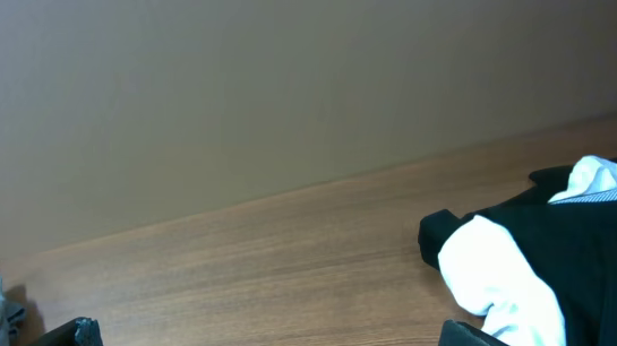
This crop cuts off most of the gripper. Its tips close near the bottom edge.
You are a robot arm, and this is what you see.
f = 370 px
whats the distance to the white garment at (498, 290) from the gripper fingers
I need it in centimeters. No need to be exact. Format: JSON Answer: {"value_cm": 26}
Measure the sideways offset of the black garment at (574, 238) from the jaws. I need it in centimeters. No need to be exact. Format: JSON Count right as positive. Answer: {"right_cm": 27}
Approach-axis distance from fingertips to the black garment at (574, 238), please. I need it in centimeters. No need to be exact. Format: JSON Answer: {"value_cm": 21}
